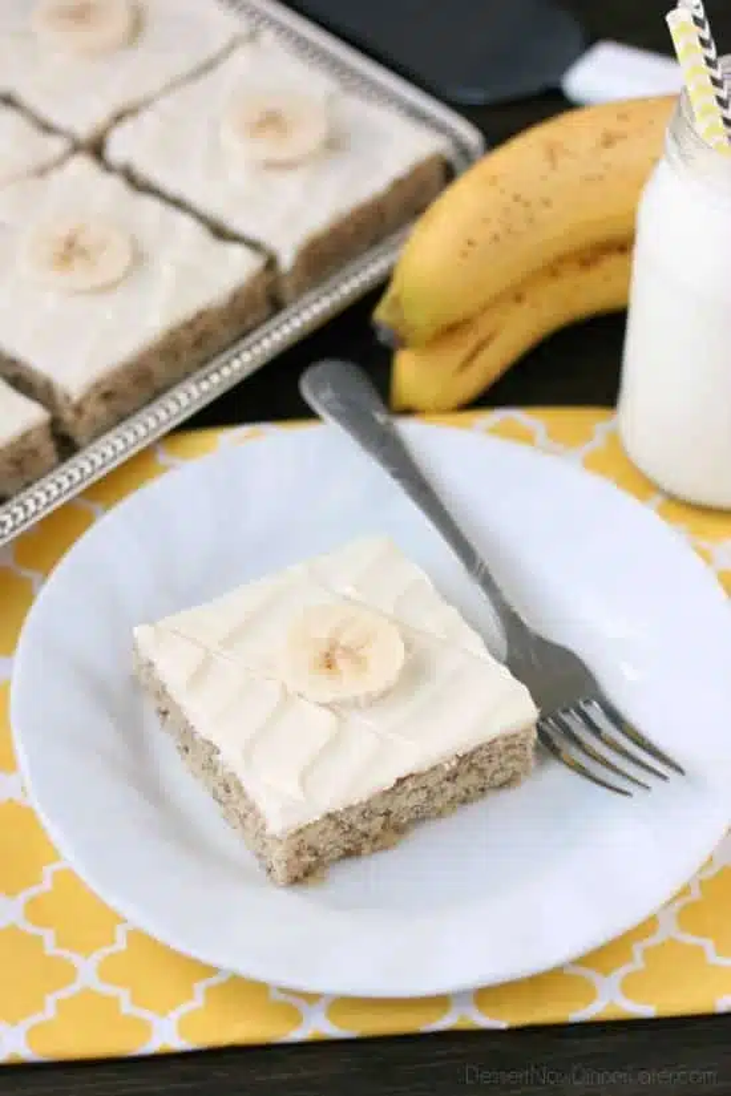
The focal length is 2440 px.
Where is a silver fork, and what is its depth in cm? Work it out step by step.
Pixel: (528, 651)
Endpoints: (316, 364), (639, 787)
Size in the image = sqrt((639 - 316)**2 + (787 - 364)**2) = 532 px
Real size ~ 15.4 cm
Distance from the camera = focal length * real size / size in the image = 2440 * 15.4 / 532 = 70.6 cm
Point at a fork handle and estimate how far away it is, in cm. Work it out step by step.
Pixel: (396, 461)
Endpoints: (319, 363), (524, 629)
Size in the image = sqrt((524 - 319)**2 + (629 - 363)**2) = 336 px
Real size ~ 10.4 cm
Distance from the camera = focal length * real size / size in the image = 2440 * 10.4 / 336 = 75.5 cm
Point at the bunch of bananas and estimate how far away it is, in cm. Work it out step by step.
Pixel: (519, 251)
Endpoints: (394, 405), (662, 97)
Size in the image = sqrt((662 - 394)**2 + (405 - 97)**2) = 408 px
Real size ~ 13.2 cm
Distance from the camera = focal length * real size / size in the image = 2440 * 13.2 / 408 = 78.9 cm
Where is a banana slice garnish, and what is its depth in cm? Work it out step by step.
Pixel: (342, 655)
Endpoints: (285, 656), (404, 652)
Size in the image = sqrt((404 - 285)**2 + (656 - 652)**2) = 119 px
Real size ~ 3.3 cm
Distance from the camera = focal length * real size / size in the image = 2440 * 3.3 / 119 = 67.7 cm
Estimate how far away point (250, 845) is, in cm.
66.9
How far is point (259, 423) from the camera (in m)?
0.80
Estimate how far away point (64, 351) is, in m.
0.78
